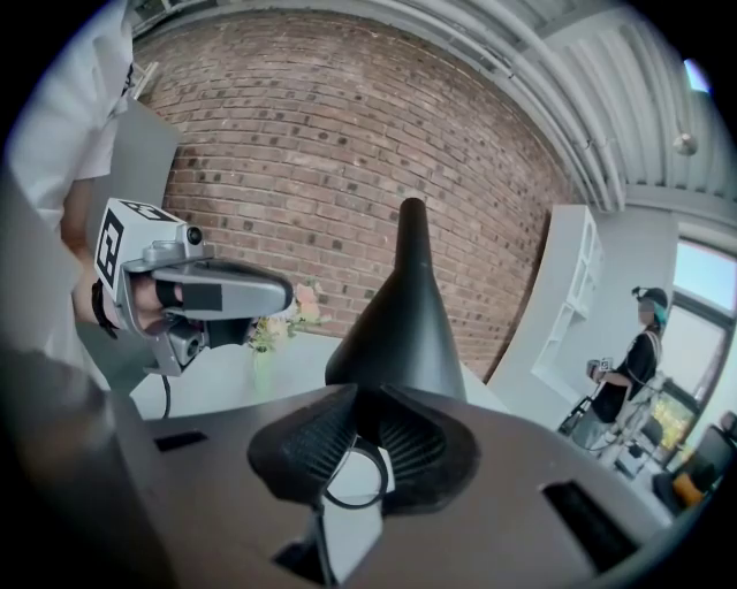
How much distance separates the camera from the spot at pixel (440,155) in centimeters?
63.2
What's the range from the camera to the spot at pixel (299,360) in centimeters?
58.1
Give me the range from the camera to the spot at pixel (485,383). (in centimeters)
126.9
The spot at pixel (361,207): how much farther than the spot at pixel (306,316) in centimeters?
32.5
